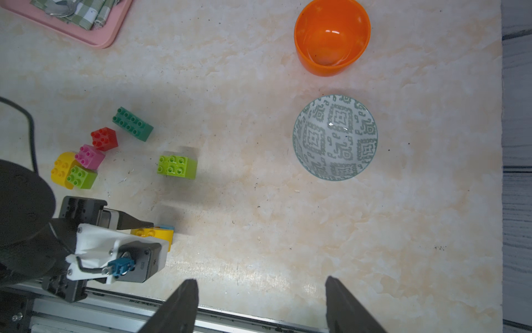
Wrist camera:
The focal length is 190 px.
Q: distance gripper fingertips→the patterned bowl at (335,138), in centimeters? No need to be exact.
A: Something like 26 centimeters.
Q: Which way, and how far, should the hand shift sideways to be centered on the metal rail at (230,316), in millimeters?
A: About 56 millimeters left.
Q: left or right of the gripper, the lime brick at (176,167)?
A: Looks like left.
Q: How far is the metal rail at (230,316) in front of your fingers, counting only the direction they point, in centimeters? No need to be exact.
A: About 12 centimeters.
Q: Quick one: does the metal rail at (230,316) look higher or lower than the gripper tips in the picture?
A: The metal rail at (230,316) is lower in the picture.
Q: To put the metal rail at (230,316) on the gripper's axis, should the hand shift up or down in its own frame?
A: You'd move down.
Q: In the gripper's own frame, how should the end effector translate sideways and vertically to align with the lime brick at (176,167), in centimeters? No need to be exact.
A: The gripper should go 14 centimeters left and 4 centimeters down.
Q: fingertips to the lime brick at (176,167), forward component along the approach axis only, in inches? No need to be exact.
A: Approximately 9 inches.
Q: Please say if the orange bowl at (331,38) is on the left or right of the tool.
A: Right.
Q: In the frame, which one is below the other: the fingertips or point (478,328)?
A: Point (478,328) appears below the fingertips in the frame.
